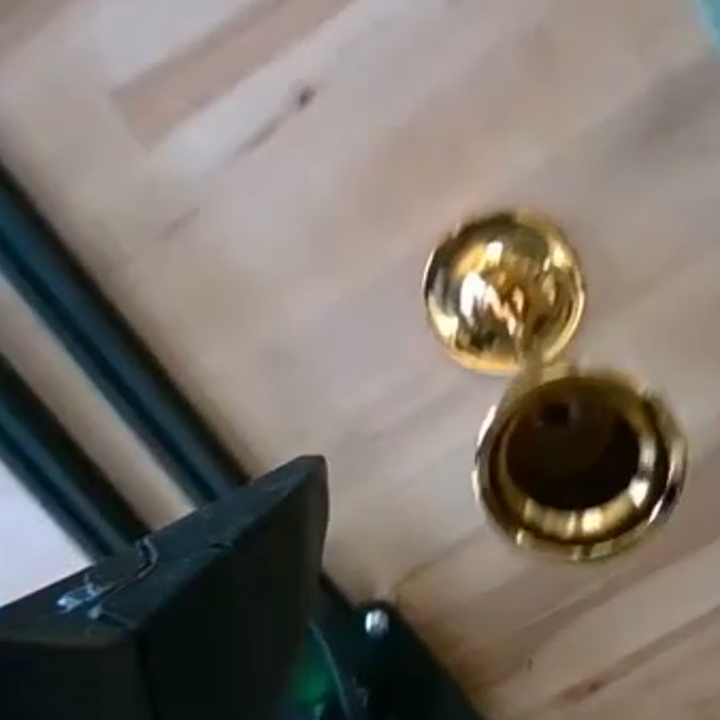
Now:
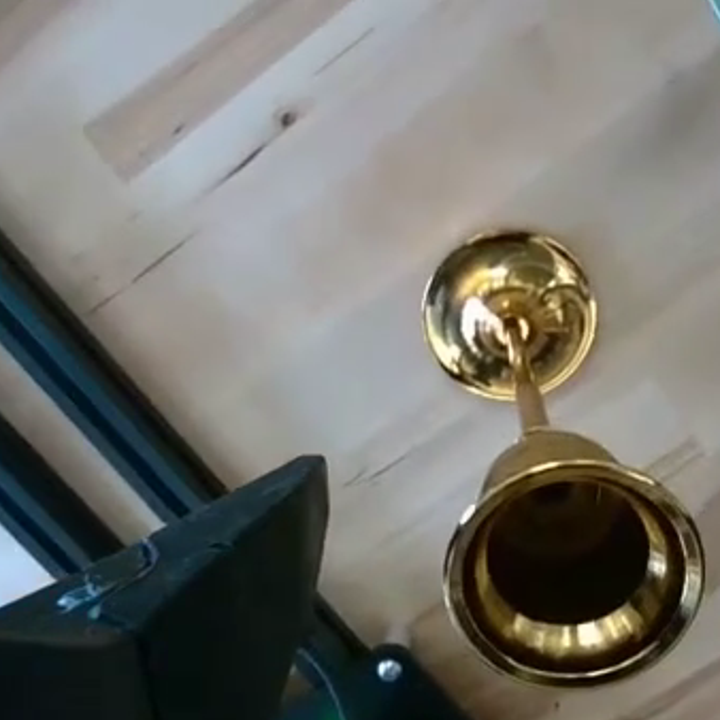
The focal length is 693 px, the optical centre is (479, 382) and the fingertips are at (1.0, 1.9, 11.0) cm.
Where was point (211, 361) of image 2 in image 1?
[222, 326]
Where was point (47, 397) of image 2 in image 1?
[63, 350]
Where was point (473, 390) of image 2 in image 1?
[466, 364]
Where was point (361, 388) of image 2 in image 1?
[361, 357]
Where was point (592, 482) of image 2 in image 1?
[592, 401]
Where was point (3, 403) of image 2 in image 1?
[16, 356]
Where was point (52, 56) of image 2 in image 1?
[83, 23]
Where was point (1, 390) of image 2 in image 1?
[16, 343]
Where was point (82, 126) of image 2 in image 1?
[108, 91]
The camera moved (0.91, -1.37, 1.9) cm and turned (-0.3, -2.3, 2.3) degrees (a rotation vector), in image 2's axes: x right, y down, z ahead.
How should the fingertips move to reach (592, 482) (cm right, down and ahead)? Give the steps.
In image 1: (592, 401)
Lens distortion: small
Without the rotation = (592, 401) rotated by (0.3, 2.3, -2.3) degrees = (621, 392)
Parallax in y = 392 - 482 = -90 px
Pixels from centre = 392 - 382 = 10 px
Depth = (focal length * move down - pixels from centre * move ahead) / parallax = (693 * (-1.37) - 10 * 1.9) / (-90) = (-949.41 - 19) / (-90) = -968.41 / (-90) = 10.8 cm
Right of the camera = (x - centre x) * depth / focal length = (592 - 479) * 10.8 / 693 = 1.8 cm
Down from the camera = (y - centre y) * depth / focal length = (482 - 382) * 10.8 / 693 = 1.6 cm
Offset = (right, down, depth) - fingertips = (1.8, 1.6, 10.8) - (1.0, 1.9, 11.0) = (0.8, -0.3, -0.2) cm
If I closed now, would that point be between the fingertips? yes
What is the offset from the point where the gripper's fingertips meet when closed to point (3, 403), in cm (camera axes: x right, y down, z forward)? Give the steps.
In image 1: (16, 356)
Lens distortion: small
Without the rotation = (16, 356) rotated by (0.3, 2.3, -2.3) degrees = (54, 371)
Parallax in x = 54 - 3 = 51 px
Pixels from centre = 54 - 479 = -425 px
Depth = (focal length * move right - pixels from centre * move ahead) / parallax = (693 * 0.91 - (-425) * 1.9) / 51 = (630.63 - (-807.5)) / 51 = 1438.13 / 51 = 28.2 cm
Right of the camera: about -19.7 cm
Down from the camera: about 0.9 cm
Offset = (right, down, depth) - fingertips = (-19.7, 0.9, 28.2) - (1.0, 1.9, 11.0) = (-20.7, -1.0, 17.2) cm
If I closed now, would that point be between the fingertips? no
